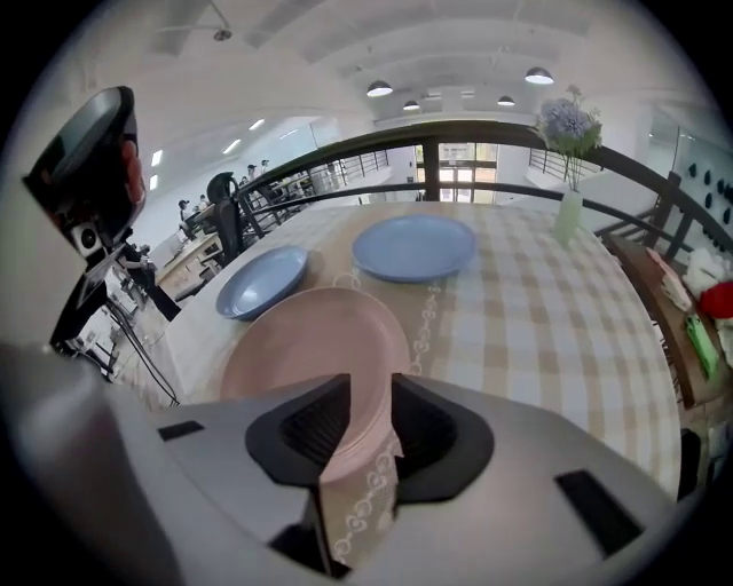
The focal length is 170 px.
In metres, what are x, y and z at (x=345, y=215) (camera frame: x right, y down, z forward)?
(-0.092, -0.286, 0.613)

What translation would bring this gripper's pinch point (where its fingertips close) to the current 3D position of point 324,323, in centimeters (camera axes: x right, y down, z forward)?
(-6.0, -0.8, 14.3)

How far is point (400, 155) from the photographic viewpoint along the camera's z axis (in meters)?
6.01

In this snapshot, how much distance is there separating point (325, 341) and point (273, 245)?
0.52 meters

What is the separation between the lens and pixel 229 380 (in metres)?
0.18

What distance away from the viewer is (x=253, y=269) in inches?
17.12

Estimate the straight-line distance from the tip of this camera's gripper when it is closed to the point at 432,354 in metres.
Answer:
0.12

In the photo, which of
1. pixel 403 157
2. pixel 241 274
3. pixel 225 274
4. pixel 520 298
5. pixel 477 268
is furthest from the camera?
pixel 403 157

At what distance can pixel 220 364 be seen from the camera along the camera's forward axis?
0.24 m

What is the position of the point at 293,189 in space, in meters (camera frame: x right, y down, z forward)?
(-1.819, -2.465, 3.603)

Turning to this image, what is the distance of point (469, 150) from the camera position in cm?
489.8

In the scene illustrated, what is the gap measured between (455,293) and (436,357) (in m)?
0.11

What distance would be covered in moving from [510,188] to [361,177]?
5.89 m

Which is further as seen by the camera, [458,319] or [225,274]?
[225,274]

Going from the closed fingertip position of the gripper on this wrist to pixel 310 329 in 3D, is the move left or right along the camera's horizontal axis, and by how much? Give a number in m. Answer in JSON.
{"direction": "left", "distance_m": 0.081}

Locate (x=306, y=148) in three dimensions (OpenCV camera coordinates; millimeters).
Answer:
(-1995, -4530, 4348)

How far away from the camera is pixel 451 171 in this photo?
18.910 ft

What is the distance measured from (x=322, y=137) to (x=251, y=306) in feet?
20.24

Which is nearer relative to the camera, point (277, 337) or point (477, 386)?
point (477, 386)

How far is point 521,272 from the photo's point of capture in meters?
0.25

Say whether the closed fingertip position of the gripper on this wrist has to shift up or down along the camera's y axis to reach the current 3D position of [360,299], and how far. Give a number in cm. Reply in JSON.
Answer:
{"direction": "up", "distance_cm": 4.4}

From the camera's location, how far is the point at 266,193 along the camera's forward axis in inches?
109.36

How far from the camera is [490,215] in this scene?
0.41m

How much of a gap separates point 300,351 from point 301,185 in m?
4.83

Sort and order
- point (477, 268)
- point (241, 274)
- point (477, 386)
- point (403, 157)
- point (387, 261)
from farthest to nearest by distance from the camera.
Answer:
point (403, 157) → point (241, 274) → point (387, 261) → point (477, 268) → point (477, 386)

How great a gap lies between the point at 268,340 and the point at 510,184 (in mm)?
871
